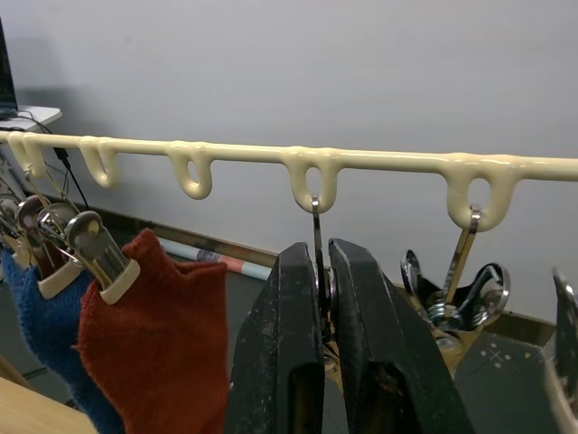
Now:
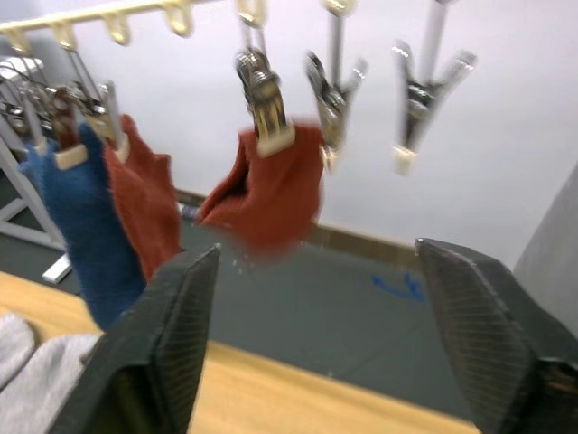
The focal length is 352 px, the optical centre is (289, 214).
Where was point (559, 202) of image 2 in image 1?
out of view
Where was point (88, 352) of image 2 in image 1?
out of view
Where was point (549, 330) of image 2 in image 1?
on the gripper
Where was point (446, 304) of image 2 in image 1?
on the gripper
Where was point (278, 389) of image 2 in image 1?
out of view
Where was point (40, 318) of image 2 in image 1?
out of view
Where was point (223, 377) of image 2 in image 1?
out of view
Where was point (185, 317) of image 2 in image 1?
on the gripper
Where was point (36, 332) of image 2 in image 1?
out of view
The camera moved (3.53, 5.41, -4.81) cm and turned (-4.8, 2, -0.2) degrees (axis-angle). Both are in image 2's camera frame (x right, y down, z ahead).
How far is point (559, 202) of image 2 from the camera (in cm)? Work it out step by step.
Same point in image 1: out of view, so can't triangulate
Depth by eye ≈ 74.0 cm
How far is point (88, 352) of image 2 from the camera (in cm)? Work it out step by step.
Same point in image 1: out of view, so can't triangulate
Depth by eye ≈ 29.4 cm
